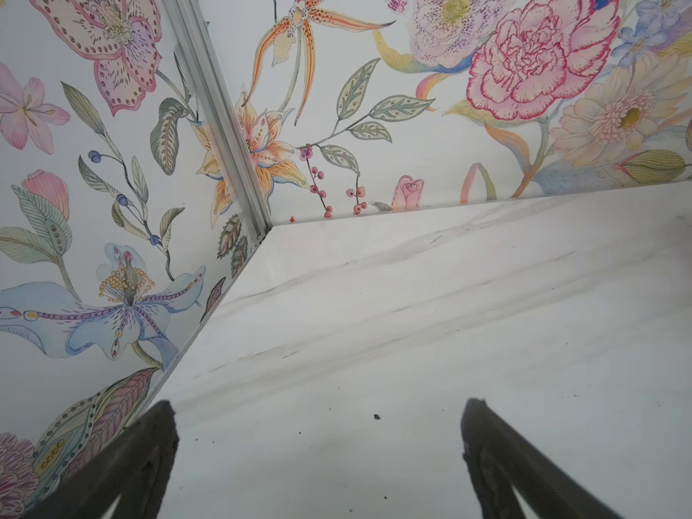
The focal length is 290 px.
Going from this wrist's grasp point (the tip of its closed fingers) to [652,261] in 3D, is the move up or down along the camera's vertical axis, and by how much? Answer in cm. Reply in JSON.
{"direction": "up", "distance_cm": 4.7}

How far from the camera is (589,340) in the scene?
236 mm

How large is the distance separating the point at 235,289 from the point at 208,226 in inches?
5.77

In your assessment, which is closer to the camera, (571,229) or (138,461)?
(138,461)

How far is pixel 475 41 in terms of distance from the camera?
14.91 inches

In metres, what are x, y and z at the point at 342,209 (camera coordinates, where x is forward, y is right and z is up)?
(0.522, -0.010, 0.084)

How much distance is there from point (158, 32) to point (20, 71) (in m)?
0.205

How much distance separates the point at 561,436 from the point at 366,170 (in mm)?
387

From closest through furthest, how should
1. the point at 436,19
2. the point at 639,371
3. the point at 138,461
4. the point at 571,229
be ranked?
the point at 138,461 → the point at 639,371 → the point at 571,229 → the point at 436,19

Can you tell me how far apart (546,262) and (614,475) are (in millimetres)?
183

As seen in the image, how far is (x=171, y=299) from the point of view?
0.385 metres

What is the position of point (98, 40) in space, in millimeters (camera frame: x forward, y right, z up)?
(301, -284, 234)

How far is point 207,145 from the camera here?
46.5 centimetres

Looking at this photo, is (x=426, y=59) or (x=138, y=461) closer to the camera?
(x=138, y=461)

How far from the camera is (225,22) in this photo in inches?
15.69

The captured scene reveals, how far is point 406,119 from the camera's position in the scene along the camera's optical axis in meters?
0.435

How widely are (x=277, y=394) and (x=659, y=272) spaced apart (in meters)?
0.340

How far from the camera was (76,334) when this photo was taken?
0.892ft

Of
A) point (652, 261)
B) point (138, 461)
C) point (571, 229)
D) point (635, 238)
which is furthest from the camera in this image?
point (571, 229)

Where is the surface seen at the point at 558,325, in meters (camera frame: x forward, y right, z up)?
(0.251, 0.167, -0.049)

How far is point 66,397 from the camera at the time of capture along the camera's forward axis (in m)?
0.262

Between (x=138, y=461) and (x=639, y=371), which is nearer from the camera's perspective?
(x=138, y=461)

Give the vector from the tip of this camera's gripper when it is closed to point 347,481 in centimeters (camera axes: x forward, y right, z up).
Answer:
(9.0, 0.9, -8.2)

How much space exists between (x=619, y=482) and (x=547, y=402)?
0.044 m

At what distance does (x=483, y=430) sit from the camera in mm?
89

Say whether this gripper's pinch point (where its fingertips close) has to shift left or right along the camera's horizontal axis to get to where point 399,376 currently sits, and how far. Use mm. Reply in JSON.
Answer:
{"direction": "right", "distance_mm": 50}

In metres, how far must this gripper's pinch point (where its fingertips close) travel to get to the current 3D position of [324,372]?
0.162
